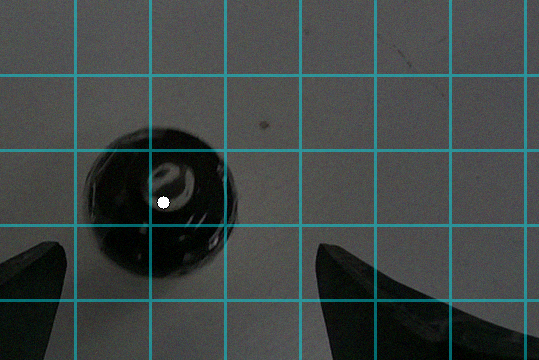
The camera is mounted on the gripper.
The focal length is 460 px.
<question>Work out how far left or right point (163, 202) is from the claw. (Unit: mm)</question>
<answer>About 8 mm to the left.</answer>
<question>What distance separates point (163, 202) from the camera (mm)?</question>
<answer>Looks like 145 mm.</answer>
